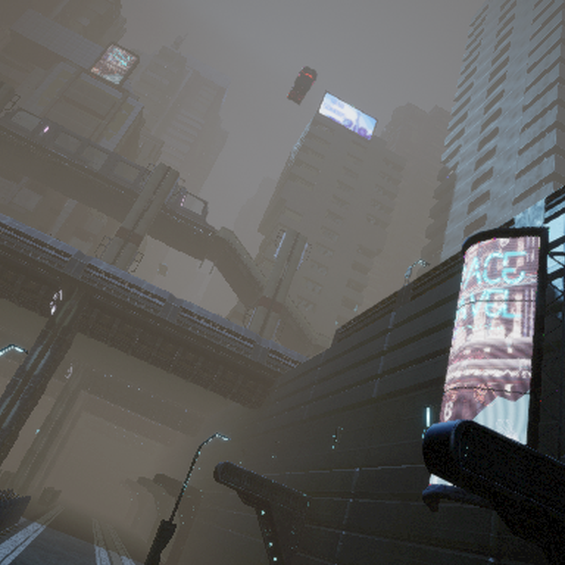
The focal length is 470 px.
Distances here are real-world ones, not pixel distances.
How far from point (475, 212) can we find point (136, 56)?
51.5 meters

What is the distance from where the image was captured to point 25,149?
4251 centimetres

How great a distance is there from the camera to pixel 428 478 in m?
11.8

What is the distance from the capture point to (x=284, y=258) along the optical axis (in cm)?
4537

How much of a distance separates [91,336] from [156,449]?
54617 mm

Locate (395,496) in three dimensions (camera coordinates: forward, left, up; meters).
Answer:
(12.85, -3.00, -5.79)

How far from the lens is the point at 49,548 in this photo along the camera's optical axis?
18.4 m

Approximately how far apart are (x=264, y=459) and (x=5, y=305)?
2444cm

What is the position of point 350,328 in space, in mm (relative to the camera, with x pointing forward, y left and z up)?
(22276, -3138, -2184)

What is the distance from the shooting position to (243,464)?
2772 cm

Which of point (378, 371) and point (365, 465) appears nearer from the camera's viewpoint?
point (365, 465)

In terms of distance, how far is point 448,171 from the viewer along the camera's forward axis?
57.1 metres

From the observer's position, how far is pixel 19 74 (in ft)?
206

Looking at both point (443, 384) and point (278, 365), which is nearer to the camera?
point (443, 384)

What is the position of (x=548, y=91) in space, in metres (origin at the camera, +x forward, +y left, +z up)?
(44.37, -23.89, 17.23)

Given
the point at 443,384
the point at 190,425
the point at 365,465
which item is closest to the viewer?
the point at 443,384

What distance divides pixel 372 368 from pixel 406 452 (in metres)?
4.25

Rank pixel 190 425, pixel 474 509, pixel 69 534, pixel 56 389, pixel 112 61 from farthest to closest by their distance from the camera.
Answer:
pixel 112 61
pixel 56 389
pixel 190 425
pixel 69 534
pixel 474 509

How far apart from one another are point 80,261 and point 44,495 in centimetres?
2439

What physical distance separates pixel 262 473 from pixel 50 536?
1061cm

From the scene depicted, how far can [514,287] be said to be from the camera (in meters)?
12.3

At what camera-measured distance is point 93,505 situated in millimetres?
72521

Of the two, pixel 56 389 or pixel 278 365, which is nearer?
pixel 278 365
